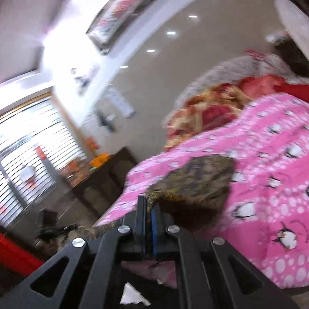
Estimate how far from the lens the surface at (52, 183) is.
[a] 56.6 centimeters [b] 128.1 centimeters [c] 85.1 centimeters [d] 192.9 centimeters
d
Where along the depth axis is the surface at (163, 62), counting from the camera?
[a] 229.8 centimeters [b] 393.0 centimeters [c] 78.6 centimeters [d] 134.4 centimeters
d
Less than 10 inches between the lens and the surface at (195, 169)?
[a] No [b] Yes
a
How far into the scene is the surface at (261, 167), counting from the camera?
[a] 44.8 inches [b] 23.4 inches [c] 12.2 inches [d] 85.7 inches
c
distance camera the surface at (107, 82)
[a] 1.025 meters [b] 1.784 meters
b
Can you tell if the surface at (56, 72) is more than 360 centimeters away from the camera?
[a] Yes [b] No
b
